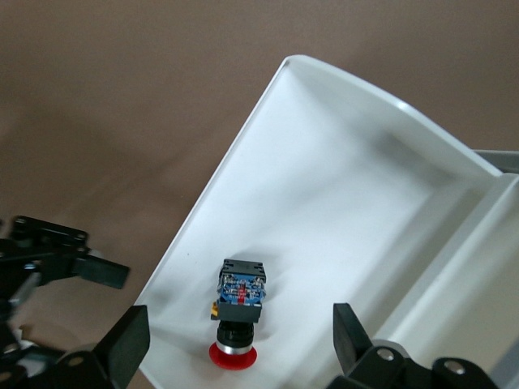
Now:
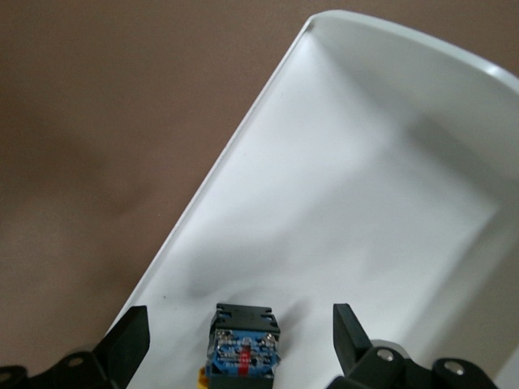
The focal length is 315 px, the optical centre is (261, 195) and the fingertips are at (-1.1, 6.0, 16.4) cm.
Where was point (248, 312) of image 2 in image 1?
[245, 264]
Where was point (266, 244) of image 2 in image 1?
[258, 216]
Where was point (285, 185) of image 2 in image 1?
[272, 176]
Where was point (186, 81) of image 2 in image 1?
[199, 88]
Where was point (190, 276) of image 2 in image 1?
[205, 240]
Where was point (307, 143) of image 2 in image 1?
[287, 146]
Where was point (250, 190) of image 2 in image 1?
[246, 180]
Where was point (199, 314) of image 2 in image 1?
[213, 264]
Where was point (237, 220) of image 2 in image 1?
[237, 201]
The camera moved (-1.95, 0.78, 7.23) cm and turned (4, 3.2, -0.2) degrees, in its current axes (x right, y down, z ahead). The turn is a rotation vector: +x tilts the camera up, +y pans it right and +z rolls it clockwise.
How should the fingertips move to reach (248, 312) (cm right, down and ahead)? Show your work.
Same point in image 1: (245, 264)
Lens distortion: small
Without the rotation = (245, 264) rotated by (-4, -3.2, 0.2) degrees = (227, 288)
Disparity in y = 288 - 312 = -24 px
Pixels from centre = 288 - 195 = 93 px
Depth = (focal length · move down - pixels from centre · move ahead) / disparity = (315 · 0.78 - 93 · 7.23) / (-24) = (245.7 - 672.39) / (-24) = -426.69 / (-24) = 17.8 cm
Right of the camera = (x - centre x) · depth / focal length = (248 - 261) · 17.8 / 315 = -0.7 cm
Down from the camera = (y - centre y) · depth / focal length = (312 - 195) · 17.8 / 315 = 6.6 cm
From the fingertips = (right, down, depth) - fingertips = (-0.7, 6.6, 17.8) - (-1.1, 6.0, 16.4) = (0.4, 0.6, 1.4) cm
Between the fingers? maybe
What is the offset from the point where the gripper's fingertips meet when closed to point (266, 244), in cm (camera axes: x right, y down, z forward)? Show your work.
Same point in image 1: (258, 216)
Lens distortion: small
Without the rotation = (258, 216) rotated by (-4, -3.2, 0.2) degrees = (240, 238)
Disparity in x = 240 - 266 = -26 px
Pixels from centre = 240 - 261 = -21 px
Depth = (focal length · move right - pixels from centre · move ahead) / disparity = (315 · (-1.95) - (-21) · 7.23) / (-26) = (-614.25 - (-151.83)) / (-26) = -462.42 / (-26) = 17.8 cm
Right of the camera = (x - centre x) · depth / focal length = (266 - 261) · 17.8 / 315 = 0.3 cm
Down from the camera = (y - centre y) · depth / focal length = (244 - 195) · 17.8 / 315 = 2.8 cm
From the fingertips = (right, down, depth) - fingertips = (0.3, 2.8, 17.8) - (-1.1, 6.0, 16.4) = (1.4, -3.2, 1.4) cm
Between the fingers? no
